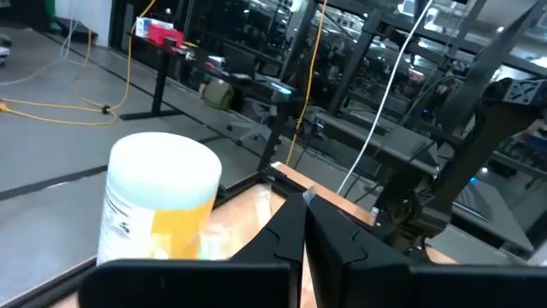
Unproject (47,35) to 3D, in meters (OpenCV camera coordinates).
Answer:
(-3.452, -1.830, 4.130)

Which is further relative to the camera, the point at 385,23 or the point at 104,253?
the point at 385,23

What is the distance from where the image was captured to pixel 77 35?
438.0 centimetres

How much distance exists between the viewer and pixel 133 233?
256 millimetres

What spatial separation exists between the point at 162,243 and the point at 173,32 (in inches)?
99.75

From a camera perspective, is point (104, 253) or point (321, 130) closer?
point (104, 253)

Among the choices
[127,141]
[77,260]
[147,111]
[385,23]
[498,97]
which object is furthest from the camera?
[147,111]

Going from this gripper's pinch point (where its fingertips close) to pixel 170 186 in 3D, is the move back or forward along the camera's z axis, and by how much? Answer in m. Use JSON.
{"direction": "forward", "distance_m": 0.134}

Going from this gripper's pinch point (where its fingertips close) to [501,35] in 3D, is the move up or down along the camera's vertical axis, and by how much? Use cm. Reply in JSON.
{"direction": "up", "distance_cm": 36.8}

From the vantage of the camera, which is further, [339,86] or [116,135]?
[116,135]

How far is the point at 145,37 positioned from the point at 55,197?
146.8 centimetres

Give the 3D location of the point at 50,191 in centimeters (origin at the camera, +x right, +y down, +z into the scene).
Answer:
(-131.4, 20.0, 159.4)

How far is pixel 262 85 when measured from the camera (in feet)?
6.734

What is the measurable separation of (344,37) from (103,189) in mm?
2887

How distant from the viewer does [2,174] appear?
1581 mm

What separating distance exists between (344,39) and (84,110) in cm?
283.4

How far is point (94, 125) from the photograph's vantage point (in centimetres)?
240.2

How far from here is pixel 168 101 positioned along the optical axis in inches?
137.49

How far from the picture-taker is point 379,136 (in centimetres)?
102.9

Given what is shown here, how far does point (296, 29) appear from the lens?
334.7cm

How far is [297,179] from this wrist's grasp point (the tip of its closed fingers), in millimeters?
690

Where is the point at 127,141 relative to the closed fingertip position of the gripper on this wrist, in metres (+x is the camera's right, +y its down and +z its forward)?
(-0.158, -0.034, 0.165)

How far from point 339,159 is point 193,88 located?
7.878 feet

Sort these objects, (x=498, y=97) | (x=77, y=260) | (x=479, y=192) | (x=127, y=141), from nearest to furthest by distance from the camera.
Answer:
(x=127, y=141), (x=498, y=97), (x=479, y=192), (x=77, y=260)

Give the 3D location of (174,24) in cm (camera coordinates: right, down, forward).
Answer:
(-148.4, -193.6, 401.7)

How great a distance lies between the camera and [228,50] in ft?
7.232

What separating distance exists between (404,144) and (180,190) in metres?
0.939
